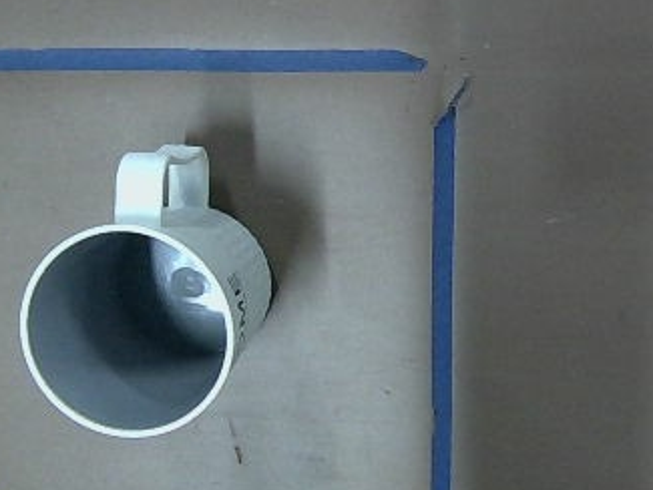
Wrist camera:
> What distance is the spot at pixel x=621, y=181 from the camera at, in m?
0.43 m.
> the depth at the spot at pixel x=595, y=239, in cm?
43 cm.
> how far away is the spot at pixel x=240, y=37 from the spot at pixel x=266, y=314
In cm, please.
13 cm.
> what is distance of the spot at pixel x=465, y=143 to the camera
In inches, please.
17 in.
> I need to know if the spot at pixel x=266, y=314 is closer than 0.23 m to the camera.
No.
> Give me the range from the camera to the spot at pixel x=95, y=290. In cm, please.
42 cm.
